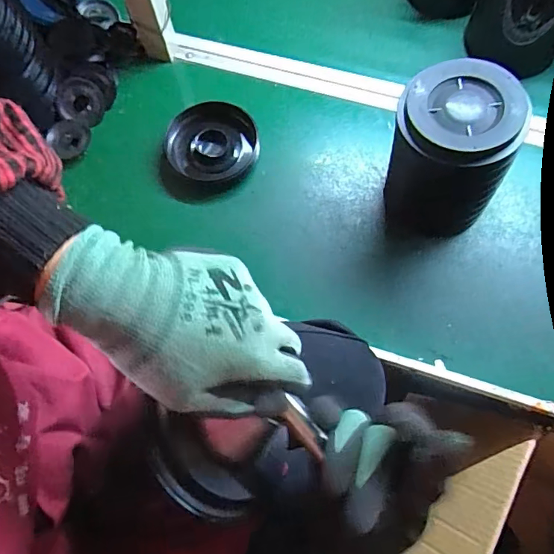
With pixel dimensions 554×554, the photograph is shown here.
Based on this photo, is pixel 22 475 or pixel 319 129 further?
pixel 319 129

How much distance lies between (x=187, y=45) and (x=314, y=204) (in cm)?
31.8

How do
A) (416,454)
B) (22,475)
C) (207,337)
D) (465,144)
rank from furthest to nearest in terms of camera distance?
(465,144)
(22,475)
(416,454)
(207,337)

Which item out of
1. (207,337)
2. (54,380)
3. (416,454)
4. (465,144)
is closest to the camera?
(207,337)

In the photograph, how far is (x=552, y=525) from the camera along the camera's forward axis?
2.482ft

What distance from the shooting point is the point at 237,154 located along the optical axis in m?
0.629

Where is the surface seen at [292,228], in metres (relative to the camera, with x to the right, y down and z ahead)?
(0.019, -0.062, 0.586)

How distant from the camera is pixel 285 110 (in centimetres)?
64.4

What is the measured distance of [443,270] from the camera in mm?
556

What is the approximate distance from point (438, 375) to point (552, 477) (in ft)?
1.581

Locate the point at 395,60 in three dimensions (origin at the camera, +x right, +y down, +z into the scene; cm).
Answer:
(17.4, -31.8, 67.9)

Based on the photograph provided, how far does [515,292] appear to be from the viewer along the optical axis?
546 millimetres

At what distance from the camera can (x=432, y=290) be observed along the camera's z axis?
0.551 meters

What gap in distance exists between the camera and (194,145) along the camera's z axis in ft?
1.948

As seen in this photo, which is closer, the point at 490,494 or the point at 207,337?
the point at 207,337

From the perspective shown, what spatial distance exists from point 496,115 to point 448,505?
0.430 meters

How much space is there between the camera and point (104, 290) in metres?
0.237

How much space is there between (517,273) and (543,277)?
3.0 cm

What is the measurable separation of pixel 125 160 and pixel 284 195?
0.227 meters

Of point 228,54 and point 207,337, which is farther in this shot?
point 228,54

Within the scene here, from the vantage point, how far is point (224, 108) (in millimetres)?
611

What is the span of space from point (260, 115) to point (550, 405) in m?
0.503

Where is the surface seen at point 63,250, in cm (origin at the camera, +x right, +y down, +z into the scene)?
(-10.8, -1.3, 23.5)
